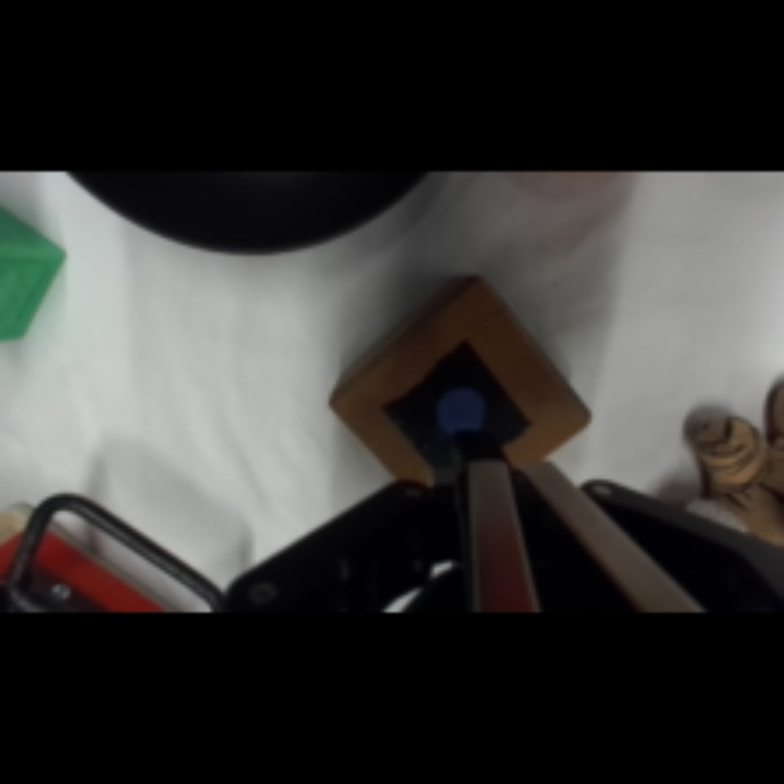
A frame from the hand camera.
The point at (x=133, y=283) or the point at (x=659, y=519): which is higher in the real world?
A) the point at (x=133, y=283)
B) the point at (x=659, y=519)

B) the point at (x=659, y=519)

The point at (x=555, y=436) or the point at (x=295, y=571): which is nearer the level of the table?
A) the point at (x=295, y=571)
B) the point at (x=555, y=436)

B) the point at (x=555, y=436)

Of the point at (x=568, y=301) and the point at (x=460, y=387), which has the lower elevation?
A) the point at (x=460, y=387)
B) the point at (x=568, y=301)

B) the point at (x=568, y=301)

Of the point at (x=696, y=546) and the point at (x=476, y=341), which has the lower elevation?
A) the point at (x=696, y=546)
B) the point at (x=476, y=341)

B) the point at (x=476, y=341)

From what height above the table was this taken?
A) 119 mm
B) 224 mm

B) 224 mm

